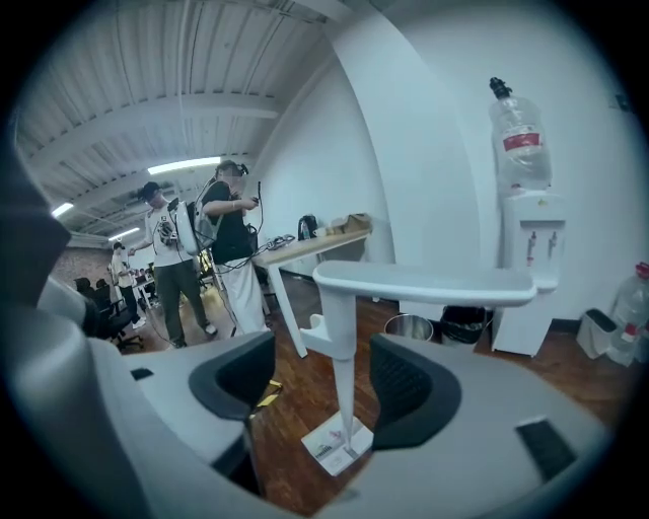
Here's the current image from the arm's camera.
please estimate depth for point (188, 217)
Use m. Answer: 0.878 m.
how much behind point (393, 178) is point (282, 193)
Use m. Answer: 1.689 m.
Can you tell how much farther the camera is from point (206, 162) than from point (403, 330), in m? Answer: 1.131 m.
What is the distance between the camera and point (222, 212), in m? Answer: 0.935 m.
